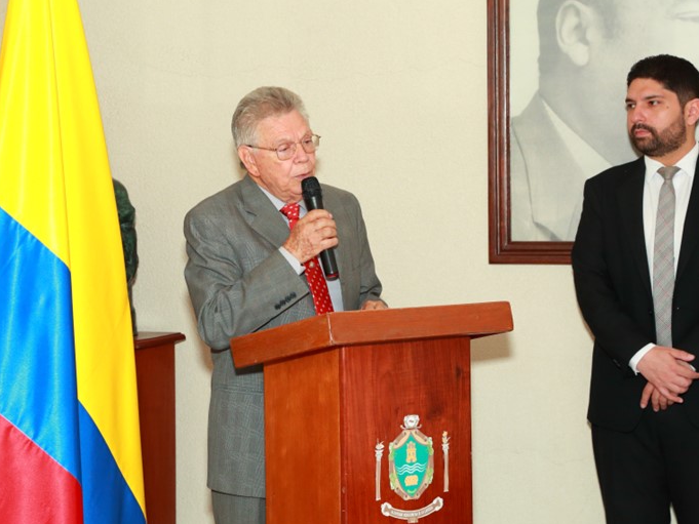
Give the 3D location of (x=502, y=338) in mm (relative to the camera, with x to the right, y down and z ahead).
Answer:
(588, 296, 3960)

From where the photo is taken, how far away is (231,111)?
414 cm

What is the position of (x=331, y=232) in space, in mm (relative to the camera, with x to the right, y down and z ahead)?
(-43, -69, 2402)

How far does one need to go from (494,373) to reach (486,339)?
0.44 ft

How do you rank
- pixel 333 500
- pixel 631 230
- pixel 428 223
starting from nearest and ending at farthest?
pixel 333 500, pixel 631 230, pixel 428 223

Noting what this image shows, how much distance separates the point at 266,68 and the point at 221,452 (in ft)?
6.34

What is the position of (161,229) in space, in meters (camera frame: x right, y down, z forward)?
(-0.78, -0.14, 4.25)

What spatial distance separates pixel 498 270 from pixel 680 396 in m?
0.92

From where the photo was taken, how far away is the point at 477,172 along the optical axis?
3919 millimetres

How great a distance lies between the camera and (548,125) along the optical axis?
3821 mm

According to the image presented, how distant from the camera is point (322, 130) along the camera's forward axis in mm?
4060

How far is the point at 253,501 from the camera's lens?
258cm

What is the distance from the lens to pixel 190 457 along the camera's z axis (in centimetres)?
421

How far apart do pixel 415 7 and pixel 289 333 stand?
2.15 meters

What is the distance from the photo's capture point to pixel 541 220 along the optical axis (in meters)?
3.85

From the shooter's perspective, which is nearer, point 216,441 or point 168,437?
point 216,441

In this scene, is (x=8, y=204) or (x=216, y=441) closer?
(x=8, y=204)

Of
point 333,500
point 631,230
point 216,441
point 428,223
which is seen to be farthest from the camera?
point 428,223

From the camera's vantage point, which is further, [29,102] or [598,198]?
[598,198]

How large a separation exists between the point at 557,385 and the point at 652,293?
0.71 meters

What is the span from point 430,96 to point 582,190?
68 cm

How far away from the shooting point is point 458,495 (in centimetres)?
225

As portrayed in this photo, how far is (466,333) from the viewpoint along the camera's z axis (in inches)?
87.1
